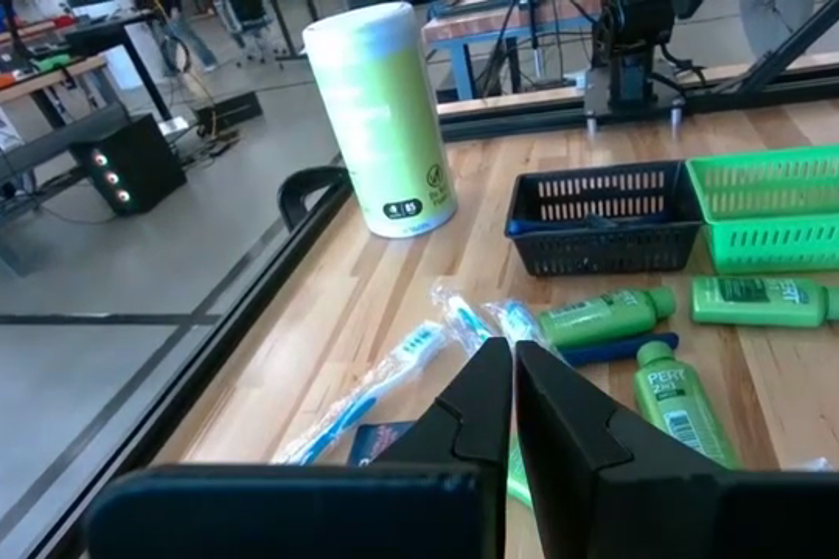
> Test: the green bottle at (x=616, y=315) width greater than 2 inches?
no
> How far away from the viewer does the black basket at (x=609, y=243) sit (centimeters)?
39.8 centimeters
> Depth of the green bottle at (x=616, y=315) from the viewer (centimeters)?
35.3 centimeters
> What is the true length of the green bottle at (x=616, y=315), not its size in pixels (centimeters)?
9.6 centimeters
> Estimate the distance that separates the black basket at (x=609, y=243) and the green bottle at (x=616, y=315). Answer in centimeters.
7.1 centimeters
